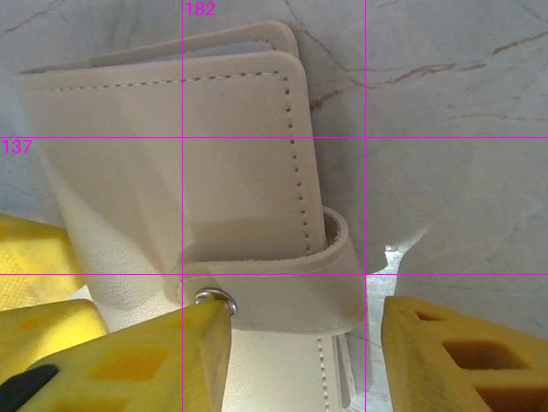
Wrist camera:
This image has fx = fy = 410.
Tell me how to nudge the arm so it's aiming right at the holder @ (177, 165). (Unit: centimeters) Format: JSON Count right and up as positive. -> {"right_cm": -2.6, "up_cm": 3.5}
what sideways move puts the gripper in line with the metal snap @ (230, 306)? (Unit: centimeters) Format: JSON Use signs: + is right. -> {"right_cm": -1.6}
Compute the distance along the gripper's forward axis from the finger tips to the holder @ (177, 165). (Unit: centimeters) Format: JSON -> {"result_cm": 0.8}
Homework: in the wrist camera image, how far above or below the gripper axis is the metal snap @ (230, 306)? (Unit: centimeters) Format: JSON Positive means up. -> {"up_cm": 0.6}
